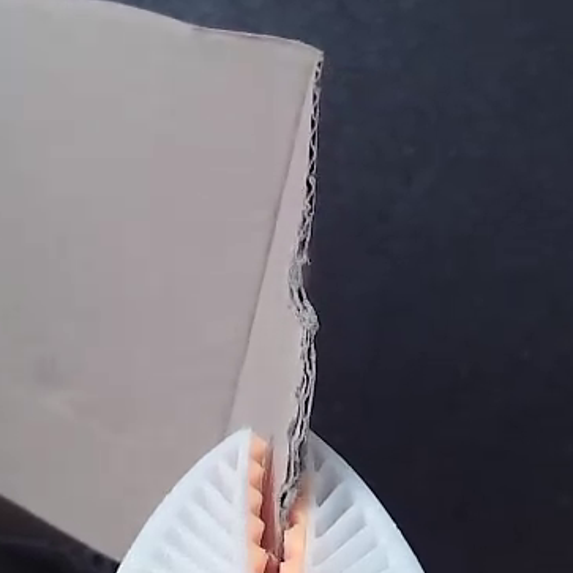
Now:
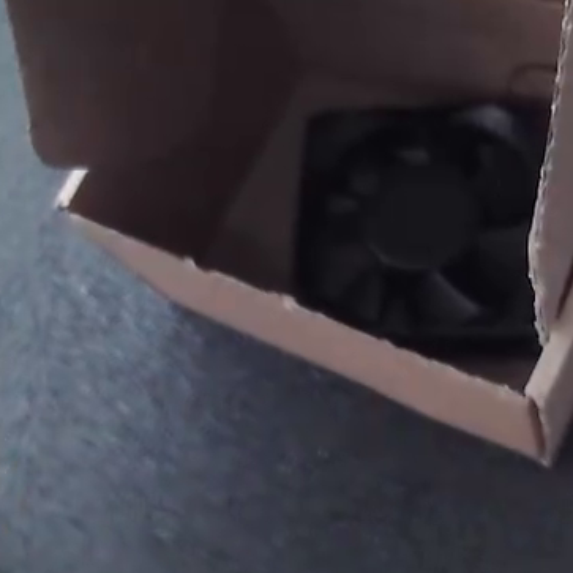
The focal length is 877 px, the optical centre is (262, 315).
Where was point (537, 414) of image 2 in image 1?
out of view
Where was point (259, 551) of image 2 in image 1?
out of view
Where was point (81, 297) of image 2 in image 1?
out of view
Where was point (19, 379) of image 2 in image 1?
out of view
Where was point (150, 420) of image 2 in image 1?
out of view
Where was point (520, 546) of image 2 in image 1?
out of view
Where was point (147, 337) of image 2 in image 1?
out of view
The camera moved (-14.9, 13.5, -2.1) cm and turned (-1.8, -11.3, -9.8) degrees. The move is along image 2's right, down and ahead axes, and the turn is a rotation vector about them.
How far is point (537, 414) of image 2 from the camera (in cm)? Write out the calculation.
Match in image 1: out of view, so can't triangulate
Depth ≈ 22.8 cm
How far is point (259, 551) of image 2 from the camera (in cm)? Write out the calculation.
Match in image 1: out of view, so can't triangulate
Depth ≈ 32.1 cm
